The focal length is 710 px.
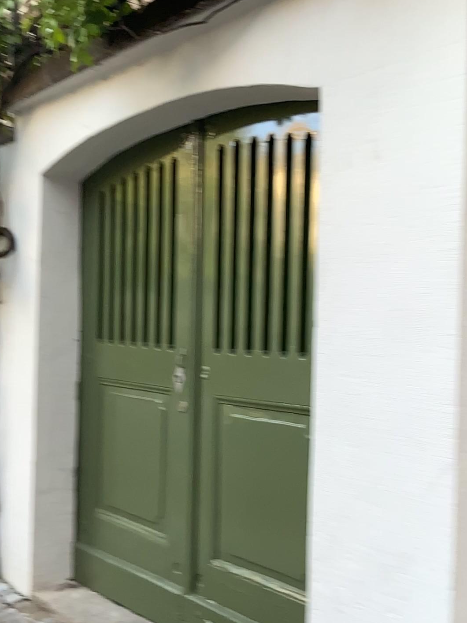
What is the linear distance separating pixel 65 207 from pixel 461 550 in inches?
90.9

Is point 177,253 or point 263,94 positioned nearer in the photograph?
point 263,94

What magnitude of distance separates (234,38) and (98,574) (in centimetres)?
226

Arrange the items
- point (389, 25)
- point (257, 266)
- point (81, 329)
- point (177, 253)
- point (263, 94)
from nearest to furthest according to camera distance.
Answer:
point (389, 25), point (263, 94), point (257, 266), point (177, 253), point (81, 329)

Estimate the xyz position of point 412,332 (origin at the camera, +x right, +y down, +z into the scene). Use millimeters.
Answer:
(420, 50, 1645)

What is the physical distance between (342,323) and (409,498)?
47 centimetres

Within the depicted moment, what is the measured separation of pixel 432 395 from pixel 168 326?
140 cm

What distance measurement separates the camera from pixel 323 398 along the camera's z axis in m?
1.86

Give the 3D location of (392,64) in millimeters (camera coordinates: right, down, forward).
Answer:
(386, -597, 1723)

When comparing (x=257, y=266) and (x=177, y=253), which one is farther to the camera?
(x=177, y=253)

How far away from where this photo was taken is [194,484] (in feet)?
8.59

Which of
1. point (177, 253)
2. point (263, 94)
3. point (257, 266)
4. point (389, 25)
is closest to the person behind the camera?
point (389, 25)

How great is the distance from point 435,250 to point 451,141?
0.24m

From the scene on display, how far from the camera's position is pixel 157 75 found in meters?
2.55

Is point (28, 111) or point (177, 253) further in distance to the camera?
point (28, 111)

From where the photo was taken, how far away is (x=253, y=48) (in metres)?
2.15

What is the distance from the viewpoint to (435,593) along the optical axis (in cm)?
155

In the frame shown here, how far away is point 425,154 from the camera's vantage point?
163 centimetres

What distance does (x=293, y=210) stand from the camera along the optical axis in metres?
2.27

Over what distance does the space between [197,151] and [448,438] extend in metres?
1.54

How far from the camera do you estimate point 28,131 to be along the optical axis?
3.33 m

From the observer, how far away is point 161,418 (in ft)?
9.21

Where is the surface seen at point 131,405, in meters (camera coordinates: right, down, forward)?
(-0.43, 0.40, 2.98)
